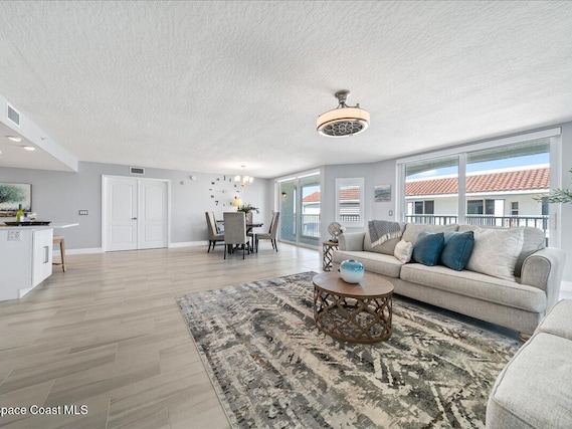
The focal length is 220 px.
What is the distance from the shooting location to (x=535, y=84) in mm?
2362

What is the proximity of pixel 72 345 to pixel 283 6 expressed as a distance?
2.87 meters

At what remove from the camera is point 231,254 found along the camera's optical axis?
5.54 m

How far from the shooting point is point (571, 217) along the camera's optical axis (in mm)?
3276

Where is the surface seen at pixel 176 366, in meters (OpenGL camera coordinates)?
(-0.76, -1.05, -1.51)

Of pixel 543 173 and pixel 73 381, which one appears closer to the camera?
pixel 73 381

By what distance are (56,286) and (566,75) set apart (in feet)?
20.4

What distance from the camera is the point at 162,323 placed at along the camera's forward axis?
6.84 ft

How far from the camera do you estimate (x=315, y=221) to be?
7.25 m

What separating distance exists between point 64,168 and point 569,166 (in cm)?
895

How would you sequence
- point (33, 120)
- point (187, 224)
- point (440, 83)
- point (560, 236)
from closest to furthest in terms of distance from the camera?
point (440, 83)
point (33, 120)
point (560, 236)
point (187, 224)

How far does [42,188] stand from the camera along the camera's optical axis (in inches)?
190

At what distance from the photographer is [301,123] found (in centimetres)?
325

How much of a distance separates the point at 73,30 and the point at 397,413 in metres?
3.13

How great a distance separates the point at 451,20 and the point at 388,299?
2.09 meters

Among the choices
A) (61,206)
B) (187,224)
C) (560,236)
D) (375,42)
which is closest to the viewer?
(375,42)

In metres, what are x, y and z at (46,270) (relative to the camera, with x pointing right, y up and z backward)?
(-3.48, -0.82, -3.05)

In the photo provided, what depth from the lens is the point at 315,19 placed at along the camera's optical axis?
4.90 ft

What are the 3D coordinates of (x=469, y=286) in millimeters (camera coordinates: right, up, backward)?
(1733, -687, -2245)

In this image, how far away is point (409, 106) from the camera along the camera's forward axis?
2788mm

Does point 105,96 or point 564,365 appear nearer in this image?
point 564,365

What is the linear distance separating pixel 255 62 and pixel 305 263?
12.0 ft

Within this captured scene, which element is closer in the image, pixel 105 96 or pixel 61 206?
pixel 105 96
